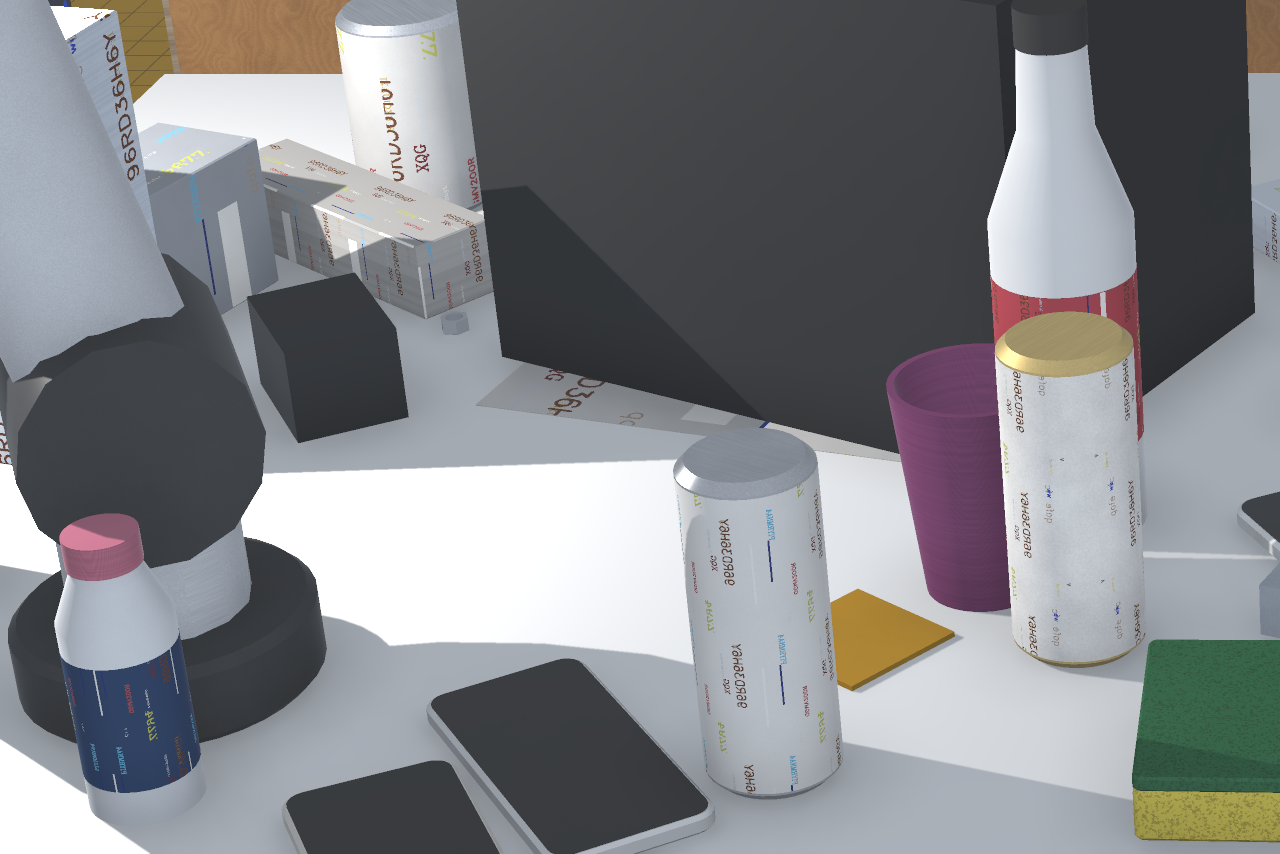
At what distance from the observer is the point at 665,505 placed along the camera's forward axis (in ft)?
5.20

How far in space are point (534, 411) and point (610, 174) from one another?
120 mm

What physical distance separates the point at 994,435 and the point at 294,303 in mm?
423

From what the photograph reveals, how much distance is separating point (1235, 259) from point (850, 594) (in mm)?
305

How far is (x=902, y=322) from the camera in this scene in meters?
1.57

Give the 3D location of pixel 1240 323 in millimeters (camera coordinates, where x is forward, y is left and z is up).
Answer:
(1693, -282, 49)

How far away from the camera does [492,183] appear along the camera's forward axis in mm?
1700

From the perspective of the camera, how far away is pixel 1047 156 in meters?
1.45

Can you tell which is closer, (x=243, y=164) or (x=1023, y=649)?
(x=1023, y=649)

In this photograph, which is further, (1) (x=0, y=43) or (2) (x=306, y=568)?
(2) (x=306, y=568)

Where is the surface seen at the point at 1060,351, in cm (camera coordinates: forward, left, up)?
(137.0, -16.0, 2.9)

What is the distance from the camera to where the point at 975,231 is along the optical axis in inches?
60.09

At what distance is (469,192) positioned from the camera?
1.91 metres

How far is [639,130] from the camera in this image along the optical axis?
1.63 m

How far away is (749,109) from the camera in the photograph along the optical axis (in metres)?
1.58

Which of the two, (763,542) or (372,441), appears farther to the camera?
(372,441)

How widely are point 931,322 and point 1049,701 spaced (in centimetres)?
22.5
